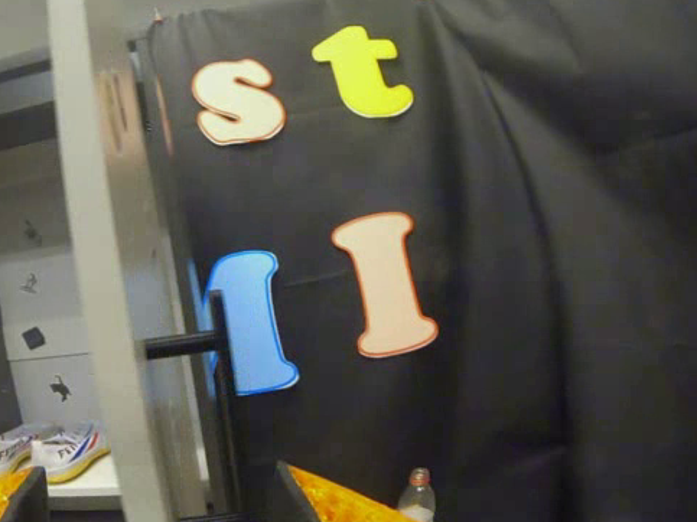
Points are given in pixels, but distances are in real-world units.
distance from the spot at pixel x=494, y=338 to the spot at pixel x=296, y=449?
Answer:
448 mm
Is the spot at pixel x=375, y=516 further away from the camera than the spot at pixel x=494, y=338? Write 1 for yes and 0 for no.
Answer:
0
Which is the more faraway one, the spot at pixel x=44, y=253 or the spot at pixel x=296, y=449?
Answer:
the spot at pixel x=296, y=449
400 mm: is the spot at pixel x=485, y=299 farther than that from the camera? Write 1 for yes and 0 for no.
Answer:
1
Could you check if the spot at pixel x=494, y=113 is closer to the camera than 500 mm? Write 1 for yes and 0 for no.
Answer:
0
From where this photo was taken, how far away is the spot at pixel x=303, y=313?
Answer:
863 mm
